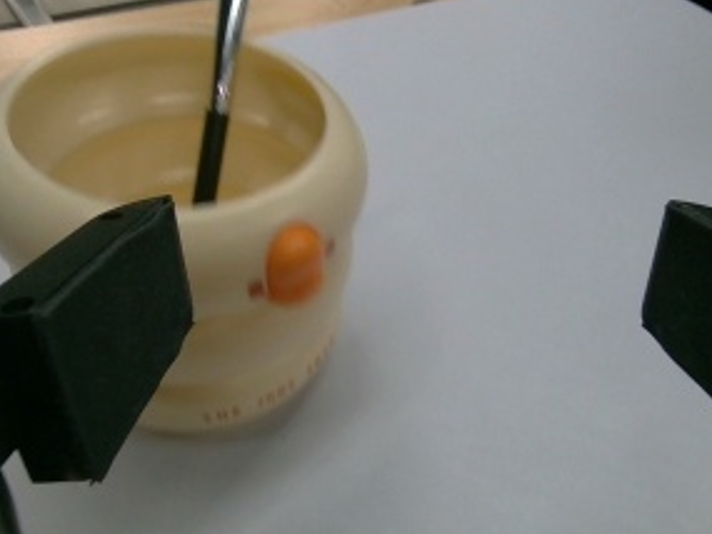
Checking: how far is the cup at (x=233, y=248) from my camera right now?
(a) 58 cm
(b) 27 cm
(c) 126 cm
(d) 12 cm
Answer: d
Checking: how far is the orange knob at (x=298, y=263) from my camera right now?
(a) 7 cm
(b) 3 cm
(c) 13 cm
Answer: c
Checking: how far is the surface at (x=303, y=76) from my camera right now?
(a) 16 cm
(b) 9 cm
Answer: a
